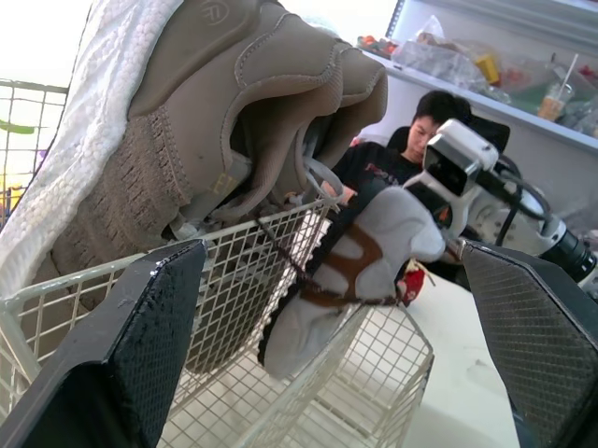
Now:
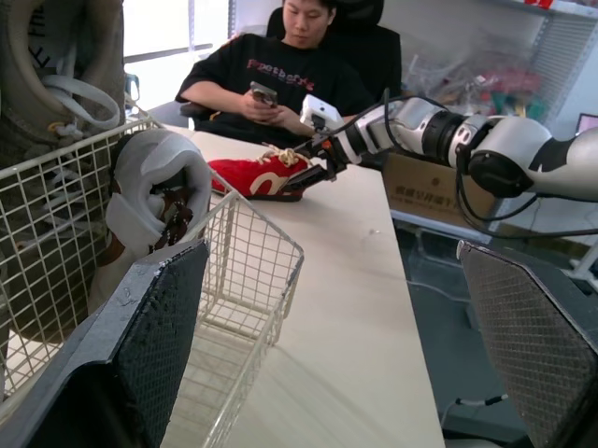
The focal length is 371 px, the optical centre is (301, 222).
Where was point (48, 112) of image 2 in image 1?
[296, 183]
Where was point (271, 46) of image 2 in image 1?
[390, 156]
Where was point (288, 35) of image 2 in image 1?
[409, 149]
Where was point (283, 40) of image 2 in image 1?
[403, 153]
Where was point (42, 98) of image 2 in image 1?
[297, 173]
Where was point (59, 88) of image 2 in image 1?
[308, 168]
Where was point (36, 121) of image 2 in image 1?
[283, 188]
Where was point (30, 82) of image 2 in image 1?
[296, 160]
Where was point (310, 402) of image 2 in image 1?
out of view
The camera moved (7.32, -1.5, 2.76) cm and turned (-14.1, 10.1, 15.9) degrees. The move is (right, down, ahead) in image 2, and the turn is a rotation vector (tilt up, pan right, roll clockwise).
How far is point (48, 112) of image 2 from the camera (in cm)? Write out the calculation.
Match in image 1: (296, 183)
Lens distortion: small
Corrected for the turn = (296, 183) rotated by (14.1, -10.1, -15.9) degrees = (203, 98)
Parallax in x = 203 − 48 = 155 px
Pixels from centre = 203 − 301 = -98 px
Depth = (focal length × move right − pixels from centre × move ahead) ÷ parallax = (371 × 7.32 − (-98) × 2.76) ÷ 155 = (2715.72 − (-270.48)) ÷ 155 = 2986.2 ÷ 155 = 19.3 cm
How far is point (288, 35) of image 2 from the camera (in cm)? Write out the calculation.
Match in image 1: (409, 149)
Lens distortion: small
Corrected for the turn = (409, 149) rotated by (14.1, -10.1, -15.9) degrees = (310, 32)
Parallax in x = 310 − 288 = 22 px
Pixels from centre = 310 − 301 = 9 px
Depth = (focal length × move right − pixels from centre × move ahead) ÷ parallax = (371 × 7.32 − 9 × 2.76) ÷ 22 = (2715.72 − 24.84) ÷ 22 = 2690.88 ÷ 22 = 122.3 cm
